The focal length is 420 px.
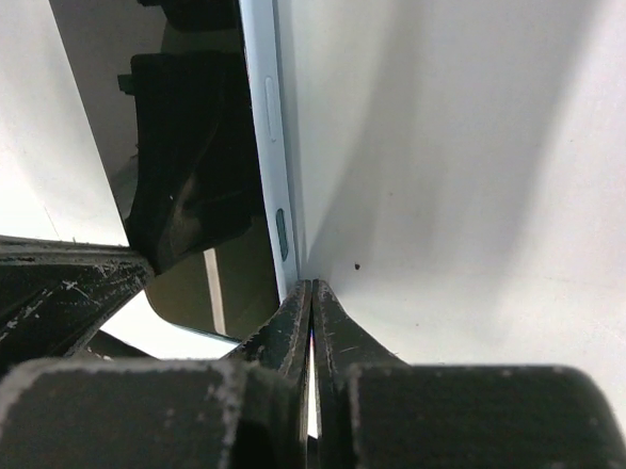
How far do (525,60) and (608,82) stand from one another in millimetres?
18

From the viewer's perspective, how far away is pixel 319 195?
13.7 centimetres

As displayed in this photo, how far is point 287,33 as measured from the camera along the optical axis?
0.120m

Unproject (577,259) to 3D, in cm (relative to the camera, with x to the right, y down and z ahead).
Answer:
(6.9, 0.6, 10.8)

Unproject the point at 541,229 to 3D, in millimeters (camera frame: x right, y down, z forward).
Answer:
(60, -1, 109)

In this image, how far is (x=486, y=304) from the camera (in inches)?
4.91

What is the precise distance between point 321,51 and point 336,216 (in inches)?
1.95

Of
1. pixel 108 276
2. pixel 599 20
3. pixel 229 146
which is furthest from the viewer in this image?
pixel 108 276

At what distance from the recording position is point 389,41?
108 mm

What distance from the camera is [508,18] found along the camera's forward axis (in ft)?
0.310

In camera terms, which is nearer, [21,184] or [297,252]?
[297,252]

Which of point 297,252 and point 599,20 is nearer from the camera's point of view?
point 599,20

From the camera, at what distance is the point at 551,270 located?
112mm

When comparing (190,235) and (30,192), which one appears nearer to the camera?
(190,235)

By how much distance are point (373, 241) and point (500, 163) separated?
0.045 m

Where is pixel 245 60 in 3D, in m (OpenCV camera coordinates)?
(-0.020, -0.051, 0.123)

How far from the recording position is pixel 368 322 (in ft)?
0.489

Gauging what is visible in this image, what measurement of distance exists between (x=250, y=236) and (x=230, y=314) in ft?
0.144

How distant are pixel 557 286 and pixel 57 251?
16.2cm

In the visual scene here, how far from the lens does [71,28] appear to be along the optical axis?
15.7 cm

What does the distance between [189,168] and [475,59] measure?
0.099 m

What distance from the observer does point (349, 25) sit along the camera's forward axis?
0.111m

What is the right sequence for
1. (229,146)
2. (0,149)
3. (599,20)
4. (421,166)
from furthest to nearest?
(0,149), (229,146), (421,166), (599,20)
